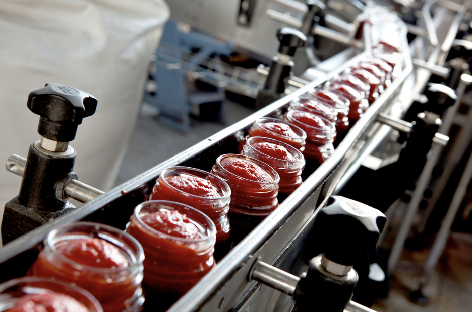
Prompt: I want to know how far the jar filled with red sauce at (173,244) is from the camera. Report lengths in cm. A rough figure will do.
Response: about 44 cm

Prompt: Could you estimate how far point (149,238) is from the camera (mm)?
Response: about 439 mm

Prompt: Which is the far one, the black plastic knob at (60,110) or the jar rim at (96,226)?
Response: the black plastic knob

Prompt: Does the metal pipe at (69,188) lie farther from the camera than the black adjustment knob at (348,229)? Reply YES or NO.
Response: YES

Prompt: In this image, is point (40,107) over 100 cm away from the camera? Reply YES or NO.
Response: NO

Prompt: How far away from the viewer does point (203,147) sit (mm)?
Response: about 586 mm

